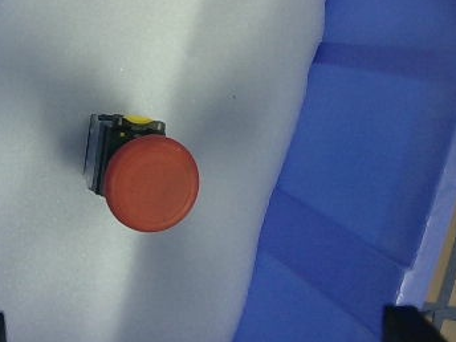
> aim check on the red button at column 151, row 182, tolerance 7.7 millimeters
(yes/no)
No
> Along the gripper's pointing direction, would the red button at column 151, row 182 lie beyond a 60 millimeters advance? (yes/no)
Yes
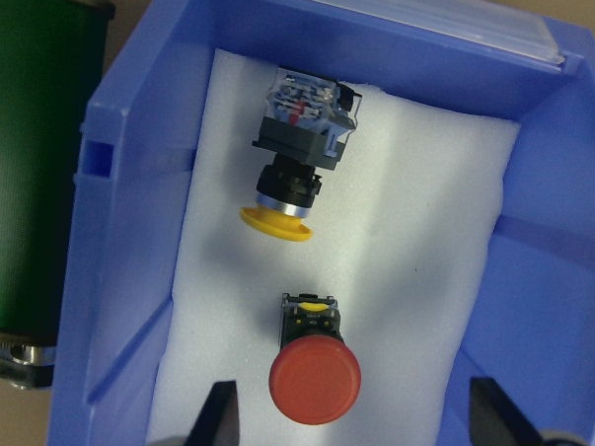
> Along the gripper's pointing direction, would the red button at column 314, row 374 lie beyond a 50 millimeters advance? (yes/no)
No
